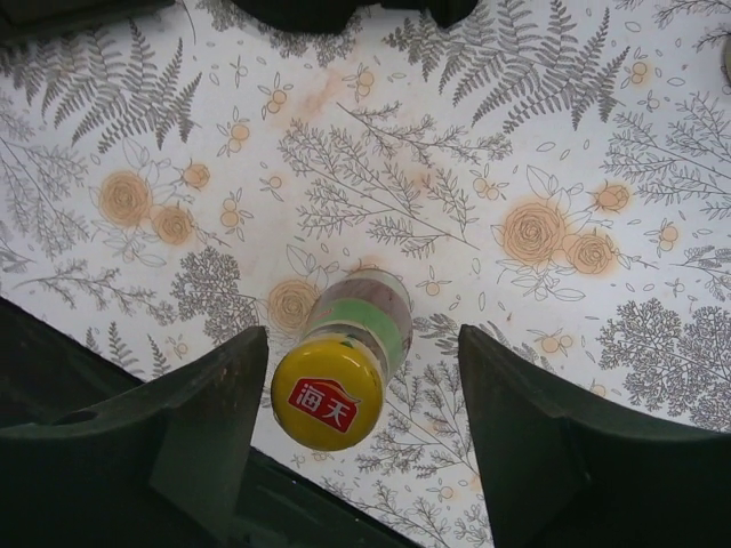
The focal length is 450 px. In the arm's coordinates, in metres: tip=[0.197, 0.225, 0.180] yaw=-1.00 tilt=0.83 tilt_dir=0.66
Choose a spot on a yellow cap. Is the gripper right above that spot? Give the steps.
Yellow cap: pixel (326, 383)
Where the gripper would land: (361, 336)
Gap right in the image ≈ -0.007 m
Gap up in the image ≈ -0.010 m
Image right, in the arm's axes = (cos(yaw), sin(yaw)) = (cos(-1.00), sin(-1.00)) = (0.540, -0.841)
Image up, in the arm's axes = (-sin(yaw), cos(yaw)) = (0.841, 0.540)
Move = gap right × image right + gap up × image up = -0.007 × (0.540, -0.841) + (-0.010) × (0.841, 0.540) = (-0.012, 0.000) m
New position = tip + move = (0.197, 0.225) + (-0.012, 0.000) = (0.185, 0.225) m
Length of the move = √((-0.012)² + 0.000²) = 0.012 m
Lined up (within 0.02 m)? 0.012 < 0.02, so yes
